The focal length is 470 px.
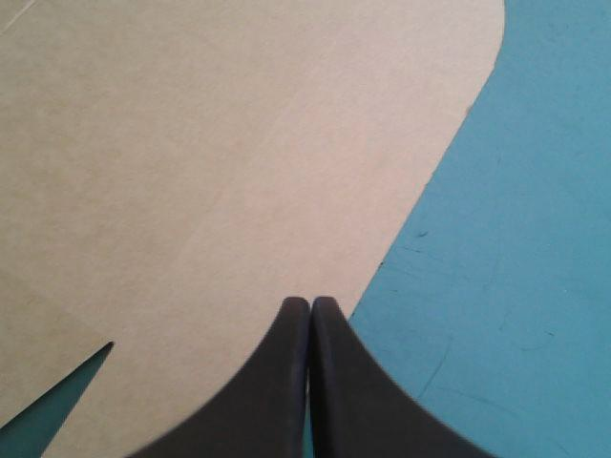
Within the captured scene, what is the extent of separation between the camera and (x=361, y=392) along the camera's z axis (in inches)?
3.03

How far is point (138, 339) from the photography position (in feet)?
0.84

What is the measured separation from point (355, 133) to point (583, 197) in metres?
0.15

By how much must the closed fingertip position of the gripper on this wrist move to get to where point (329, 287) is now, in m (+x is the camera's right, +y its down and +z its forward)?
(0.013, 0.014, 0.146)

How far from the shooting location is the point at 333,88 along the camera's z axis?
1.011ft

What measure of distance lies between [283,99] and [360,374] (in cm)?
24.3

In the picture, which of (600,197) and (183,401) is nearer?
(183,401)

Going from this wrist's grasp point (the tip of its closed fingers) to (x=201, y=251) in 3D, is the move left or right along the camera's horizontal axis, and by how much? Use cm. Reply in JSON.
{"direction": "left", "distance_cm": 6.0}

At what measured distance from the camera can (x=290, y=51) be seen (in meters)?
0.32

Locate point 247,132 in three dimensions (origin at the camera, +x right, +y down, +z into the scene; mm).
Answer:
(-36, -47, 296)

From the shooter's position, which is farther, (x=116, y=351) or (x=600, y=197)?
(x=600, y=197)

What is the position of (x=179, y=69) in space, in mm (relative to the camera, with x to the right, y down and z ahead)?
(-81, -90, 308)

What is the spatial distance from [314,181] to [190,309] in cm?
10.3

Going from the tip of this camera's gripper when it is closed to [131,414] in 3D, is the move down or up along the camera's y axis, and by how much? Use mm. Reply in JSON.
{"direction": "down", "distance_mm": 75}

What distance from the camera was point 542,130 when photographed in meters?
0.31

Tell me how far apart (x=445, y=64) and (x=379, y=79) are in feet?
0.15

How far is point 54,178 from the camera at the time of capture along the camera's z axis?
11.12 inches

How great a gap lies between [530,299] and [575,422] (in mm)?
67

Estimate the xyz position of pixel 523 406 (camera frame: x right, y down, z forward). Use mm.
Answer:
(118, 108, 256)

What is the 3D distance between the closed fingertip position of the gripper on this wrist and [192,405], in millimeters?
155

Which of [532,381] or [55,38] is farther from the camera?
[55,38]

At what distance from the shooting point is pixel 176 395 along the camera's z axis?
0.813 feet

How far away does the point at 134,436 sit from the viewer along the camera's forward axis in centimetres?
24.1

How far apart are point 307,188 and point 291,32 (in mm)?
112

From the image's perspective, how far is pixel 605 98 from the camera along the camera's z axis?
31.6 cm
